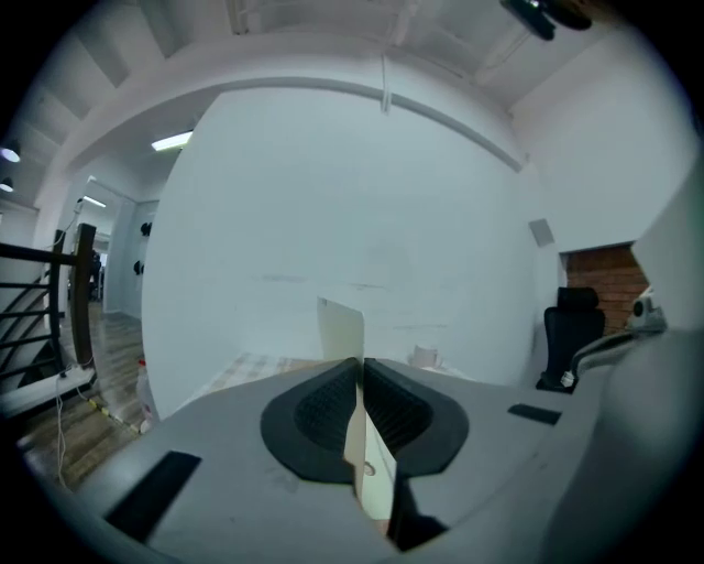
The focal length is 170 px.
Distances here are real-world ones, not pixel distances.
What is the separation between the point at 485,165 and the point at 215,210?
4.941ft

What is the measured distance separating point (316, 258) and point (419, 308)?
17.80 inches

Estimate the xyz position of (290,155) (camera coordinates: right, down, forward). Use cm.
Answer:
(-26.4, -51.9, 57.0)

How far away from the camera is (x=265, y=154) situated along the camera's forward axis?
0.551m

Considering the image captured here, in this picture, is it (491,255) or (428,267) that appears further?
(491,255)

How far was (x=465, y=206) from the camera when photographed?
0.720 metres

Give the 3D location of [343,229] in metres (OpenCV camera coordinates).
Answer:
(-0.040, -0.189, 0.600)

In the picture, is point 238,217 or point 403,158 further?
point 403,158

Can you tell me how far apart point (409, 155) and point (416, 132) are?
20.8 centimetres

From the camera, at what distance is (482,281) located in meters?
0.722

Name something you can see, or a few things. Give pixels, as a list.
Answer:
- cover [341,329]

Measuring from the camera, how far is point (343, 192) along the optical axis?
1.983 ft

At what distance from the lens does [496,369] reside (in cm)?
74.4

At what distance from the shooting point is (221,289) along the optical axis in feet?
1.678

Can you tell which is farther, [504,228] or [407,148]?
[504,228]

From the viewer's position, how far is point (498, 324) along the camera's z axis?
0.745 metres

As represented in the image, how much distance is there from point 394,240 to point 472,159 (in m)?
0.833

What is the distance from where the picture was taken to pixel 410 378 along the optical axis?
0.078 m
